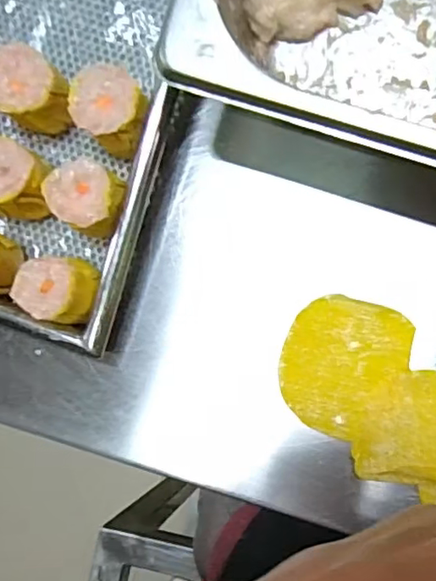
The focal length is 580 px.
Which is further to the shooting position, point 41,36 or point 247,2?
point 41,36

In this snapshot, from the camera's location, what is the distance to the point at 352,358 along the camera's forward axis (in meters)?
0.310

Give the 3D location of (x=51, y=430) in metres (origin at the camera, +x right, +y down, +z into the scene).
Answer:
(-0.093, 0.083, 0.342)

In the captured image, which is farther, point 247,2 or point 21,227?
point 21,227

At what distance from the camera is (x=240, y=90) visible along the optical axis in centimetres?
27.0

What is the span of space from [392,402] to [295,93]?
16.2cm

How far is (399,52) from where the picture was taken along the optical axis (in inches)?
12.73

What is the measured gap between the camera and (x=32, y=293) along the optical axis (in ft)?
1.043

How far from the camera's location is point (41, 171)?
0.329 m

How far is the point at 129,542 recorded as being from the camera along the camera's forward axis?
540 millimetres

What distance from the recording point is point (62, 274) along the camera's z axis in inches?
12.47

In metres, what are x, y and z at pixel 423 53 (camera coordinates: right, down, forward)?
(0.112, -0.124, 0.320)

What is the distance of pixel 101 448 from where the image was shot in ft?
1.106

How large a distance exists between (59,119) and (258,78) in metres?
0.121

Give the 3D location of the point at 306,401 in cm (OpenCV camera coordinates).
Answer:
(5.0, 6.3, 31.3)

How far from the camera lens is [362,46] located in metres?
0.329

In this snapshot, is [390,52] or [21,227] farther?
[21,227]

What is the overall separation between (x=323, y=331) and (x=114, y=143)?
0.145 metres

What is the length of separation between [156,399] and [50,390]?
0.059 metres

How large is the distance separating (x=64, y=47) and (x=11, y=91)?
0.051 meters

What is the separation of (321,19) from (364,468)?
242 mm
